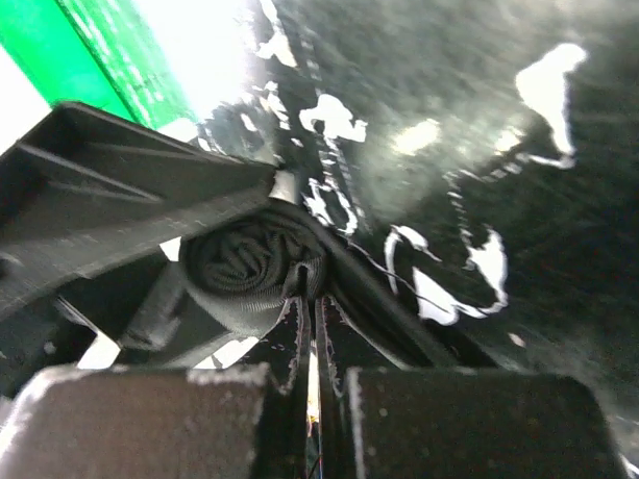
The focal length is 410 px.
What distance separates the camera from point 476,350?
0.095 m

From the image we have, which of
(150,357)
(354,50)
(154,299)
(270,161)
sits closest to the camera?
(354,50)

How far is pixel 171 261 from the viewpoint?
210 millimetres

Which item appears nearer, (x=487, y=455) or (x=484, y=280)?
(x=487, y=455)

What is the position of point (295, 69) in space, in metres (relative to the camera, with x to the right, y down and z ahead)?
(-0.005, -0.035, 0.085)

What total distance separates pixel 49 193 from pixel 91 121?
0.092 ft

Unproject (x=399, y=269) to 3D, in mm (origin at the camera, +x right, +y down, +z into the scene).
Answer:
(20, 7, 103)

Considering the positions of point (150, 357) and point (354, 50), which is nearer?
point (354, 50)

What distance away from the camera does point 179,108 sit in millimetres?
208

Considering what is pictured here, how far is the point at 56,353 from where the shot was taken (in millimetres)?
164

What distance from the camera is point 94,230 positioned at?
115mm

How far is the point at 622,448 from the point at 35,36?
0.475 metres

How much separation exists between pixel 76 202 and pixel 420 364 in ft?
0.370

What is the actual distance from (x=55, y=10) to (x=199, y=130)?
0.288 meters

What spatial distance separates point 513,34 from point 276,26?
0.171 ft

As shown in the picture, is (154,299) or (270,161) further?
(154,299)

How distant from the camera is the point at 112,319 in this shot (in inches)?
7.01

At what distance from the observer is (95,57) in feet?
1.291

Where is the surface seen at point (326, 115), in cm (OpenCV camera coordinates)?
(0.2, -2.6, 8.6)

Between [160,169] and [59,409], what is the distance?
0.110 m

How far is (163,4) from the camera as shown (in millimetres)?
130

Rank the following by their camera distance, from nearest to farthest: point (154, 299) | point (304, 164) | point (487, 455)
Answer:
point (487, 455) → point (304, 164) → point (154, 299)

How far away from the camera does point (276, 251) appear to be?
138 millimetres
